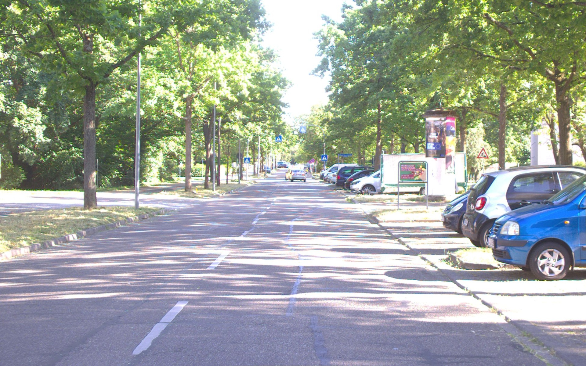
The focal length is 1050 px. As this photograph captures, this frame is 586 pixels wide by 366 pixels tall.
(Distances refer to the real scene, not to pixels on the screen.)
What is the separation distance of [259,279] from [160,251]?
5.68 metres

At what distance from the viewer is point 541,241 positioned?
14024 millimetres

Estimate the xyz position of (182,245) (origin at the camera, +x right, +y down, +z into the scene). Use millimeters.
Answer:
(-2200, 1328, 21278)

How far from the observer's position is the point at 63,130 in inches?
2377

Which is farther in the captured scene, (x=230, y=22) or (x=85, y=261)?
(x=230, y=22)

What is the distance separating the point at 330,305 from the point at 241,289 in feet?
5.38

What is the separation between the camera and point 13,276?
1560 centimetres

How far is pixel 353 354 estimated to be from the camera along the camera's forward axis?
8588mm

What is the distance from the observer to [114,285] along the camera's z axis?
44.8 ft

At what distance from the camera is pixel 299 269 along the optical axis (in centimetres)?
1574

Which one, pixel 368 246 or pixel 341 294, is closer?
pixel 341 294

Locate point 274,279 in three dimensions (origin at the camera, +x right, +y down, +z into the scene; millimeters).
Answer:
(-231, 1360, 14266)

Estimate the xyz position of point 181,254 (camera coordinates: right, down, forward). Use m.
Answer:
(-1.93, 1.32, 18.44)

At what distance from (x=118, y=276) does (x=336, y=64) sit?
163ft

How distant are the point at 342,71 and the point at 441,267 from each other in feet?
154

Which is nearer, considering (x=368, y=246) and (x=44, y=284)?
(x=44, y=284)

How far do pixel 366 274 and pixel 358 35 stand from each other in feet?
168

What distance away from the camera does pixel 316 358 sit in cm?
838

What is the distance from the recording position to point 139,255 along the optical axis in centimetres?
1876

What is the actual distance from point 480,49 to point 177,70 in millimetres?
26493

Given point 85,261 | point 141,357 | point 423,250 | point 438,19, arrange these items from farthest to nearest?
1. point 438,19
2. point 423,250
3. point 85,261
4. point 141,357

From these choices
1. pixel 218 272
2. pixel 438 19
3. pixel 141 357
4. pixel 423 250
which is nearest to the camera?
pixel 141 357

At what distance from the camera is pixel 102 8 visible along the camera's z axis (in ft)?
91.5
